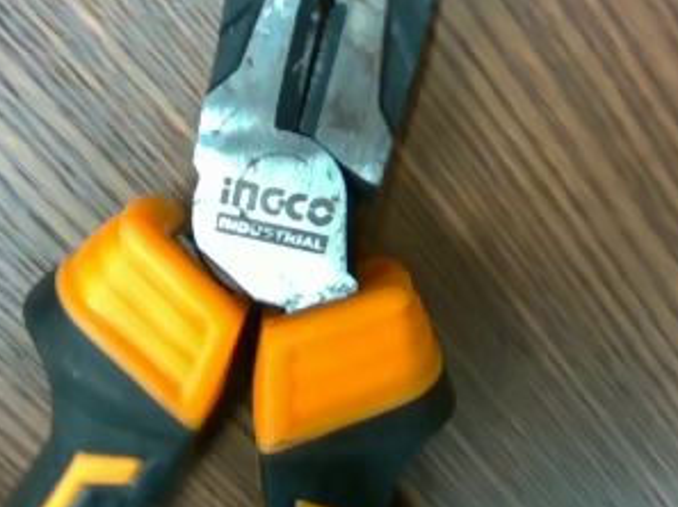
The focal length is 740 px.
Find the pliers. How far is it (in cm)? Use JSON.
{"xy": [135, 309], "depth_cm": 7.1}
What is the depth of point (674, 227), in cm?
8.6
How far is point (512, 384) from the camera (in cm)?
9.2
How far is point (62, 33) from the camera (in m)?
0.079
